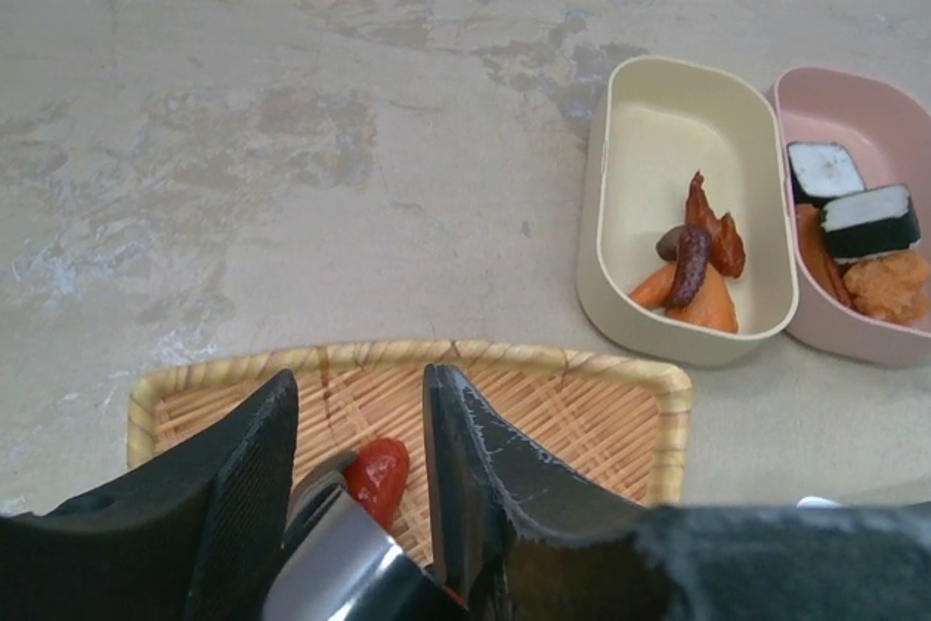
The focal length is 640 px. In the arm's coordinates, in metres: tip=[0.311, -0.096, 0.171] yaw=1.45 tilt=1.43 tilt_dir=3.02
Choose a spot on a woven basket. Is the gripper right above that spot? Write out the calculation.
Woven basket: at (600, 405)
Spot straight below the gripper: (361, 507)
Gap right in the image ≈ 0.099 m
Gap up in the image ≈ 0.040 m
Image right, in the arm's axes = (cos(yaw), sin(yaw)) = (cos(1.45), sin(1.45)) = (0.121, 0.993)
Image up, in the arm's axes = (-sin(yaw), cos(yaw)) = (-0.993, 0.121)
Move = gap right × image right + gap up × image up = 0.099 × (0.121, 0.993) + 0.040 × (-0.993, 0.121) = (-0.028, 0.103) m
Target = tip + move = (0.311, -0.096) + (-0.028, 0.103) = (0.283, 0.007) m
Length of the move = √((-0.028)² + 0.103²) = 0.107 m
Lined up (within 0.02 m)? 0.107 ≥ 0.02, so no
